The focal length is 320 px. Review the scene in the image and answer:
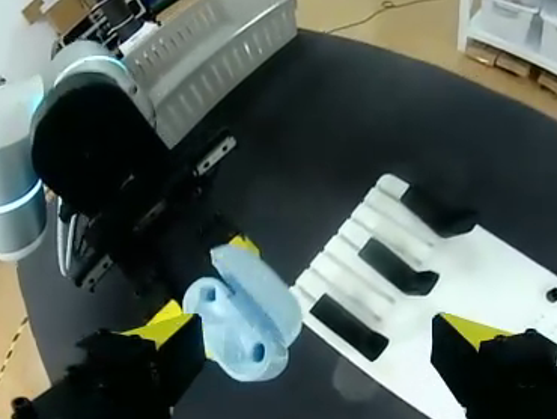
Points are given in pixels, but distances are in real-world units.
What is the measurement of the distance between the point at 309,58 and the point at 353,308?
0.353 meters

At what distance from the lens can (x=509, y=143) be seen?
0.269 metres

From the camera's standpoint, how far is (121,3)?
1.693 meters

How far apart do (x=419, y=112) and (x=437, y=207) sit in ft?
0.471

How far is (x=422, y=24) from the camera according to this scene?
152.3 cm

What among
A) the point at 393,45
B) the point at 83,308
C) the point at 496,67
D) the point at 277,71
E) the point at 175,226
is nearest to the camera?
the point at 175,226

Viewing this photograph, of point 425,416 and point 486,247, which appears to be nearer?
point 425,416

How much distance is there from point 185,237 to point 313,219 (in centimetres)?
16.5

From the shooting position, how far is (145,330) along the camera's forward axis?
0.087 m

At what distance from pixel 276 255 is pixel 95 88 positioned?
219 mm

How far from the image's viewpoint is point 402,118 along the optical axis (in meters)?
0.328

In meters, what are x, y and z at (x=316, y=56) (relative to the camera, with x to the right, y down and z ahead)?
(0.050, -0.224, 0.426)

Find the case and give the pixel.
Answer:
(241,309)

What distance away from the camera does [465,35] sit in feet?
4.056

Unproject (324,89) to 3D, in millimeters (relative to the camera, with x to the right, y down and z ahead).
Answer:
(56, -154, 386)

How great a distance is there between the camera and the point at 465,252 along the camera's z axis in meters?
0.235

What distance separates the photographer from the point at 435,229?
0.239m

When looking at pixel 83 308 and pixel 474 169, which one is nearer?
pixel 474 169
